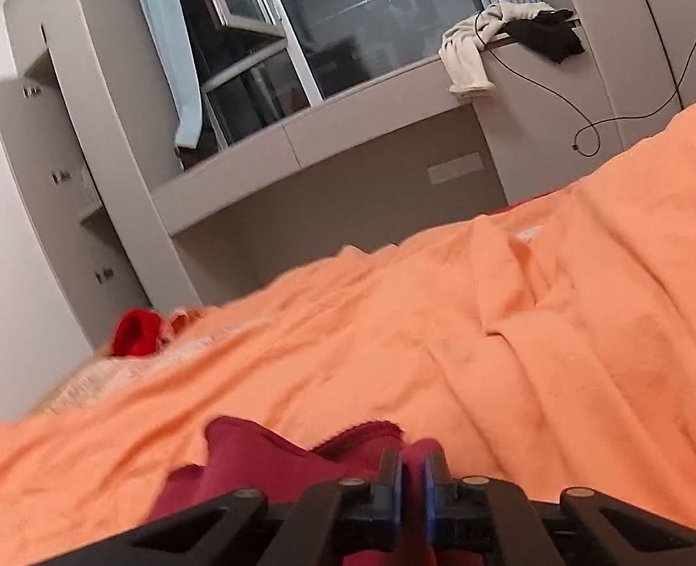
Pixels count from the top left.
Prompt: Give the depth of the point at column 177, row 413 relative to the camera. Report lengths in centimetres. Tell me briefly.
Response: 50.0 cm.

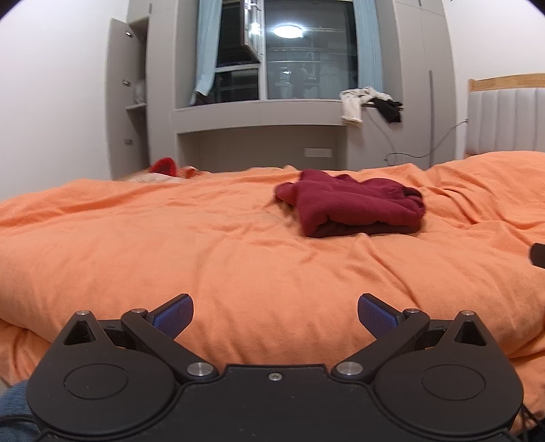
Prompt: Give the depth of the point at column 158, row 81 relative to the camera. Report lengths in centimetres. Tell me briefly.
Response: 169.3 cm.

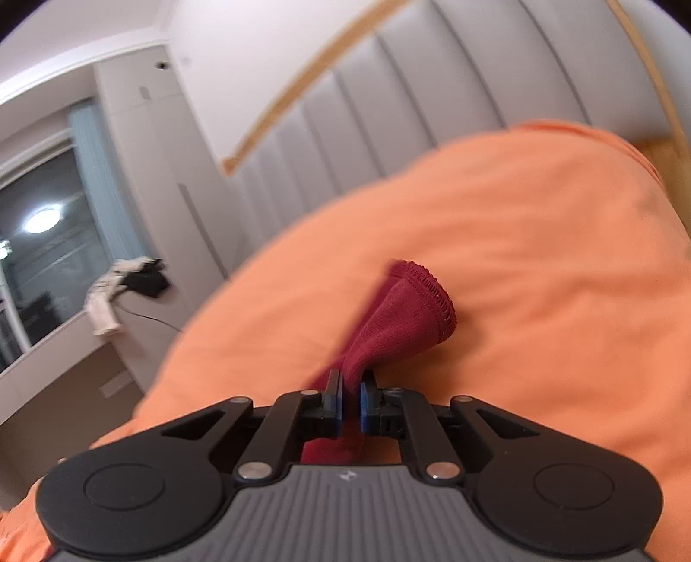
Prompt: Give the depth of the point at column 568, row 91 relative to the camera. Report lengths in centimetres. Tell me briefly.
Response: 39.1 cm.

